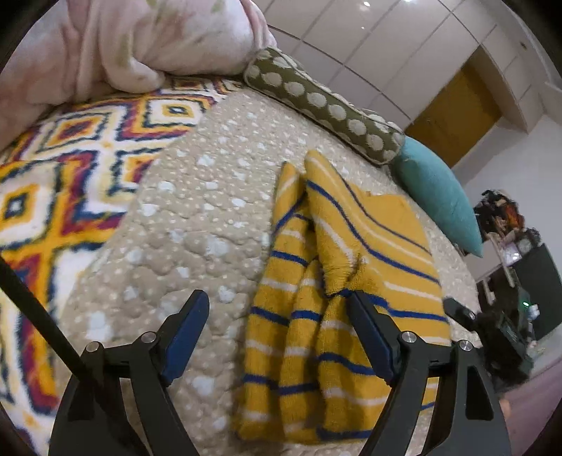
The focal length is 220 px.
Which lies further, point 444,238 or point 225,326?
point 444,238

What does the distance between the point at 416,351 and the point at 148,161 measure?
0.230 m

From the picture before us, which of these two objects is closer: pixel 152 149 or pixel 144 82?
pixel 152 149

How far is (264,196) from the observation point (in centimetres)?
20.8

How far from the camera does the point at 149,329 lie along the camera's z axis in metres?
0.096

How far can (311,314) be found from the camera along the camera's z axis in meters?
0.117

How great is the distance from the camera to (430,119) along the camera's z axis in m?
2.005

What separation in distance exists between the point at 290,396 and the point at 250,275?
0.285 ft

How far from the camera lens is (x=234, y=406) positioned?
0.093 metres

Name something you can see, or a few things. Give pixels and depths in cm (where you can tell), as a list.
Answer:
- patterned blanket (60, 175)
- bolster (323, 105): 39.7 cm
- bed (197, 218): 15.5 cm

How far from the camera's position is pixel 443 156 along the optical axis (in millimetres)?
2321

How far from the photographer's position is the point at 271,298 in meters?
0.130

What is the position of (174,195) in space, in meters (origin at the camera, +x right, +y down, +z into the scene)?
(-0.083, -0.031, 0.154)

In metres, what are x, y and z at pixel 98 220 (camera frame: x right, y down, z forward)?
(-0.128, -0.011, 0.113)

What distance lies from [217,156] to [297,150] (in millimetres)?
148

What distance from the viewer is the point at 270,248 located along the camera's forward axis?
0.177 m

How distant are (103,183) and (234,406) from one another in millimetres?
181

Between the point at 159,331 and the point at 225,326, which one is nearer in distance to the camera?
the point at 159,331
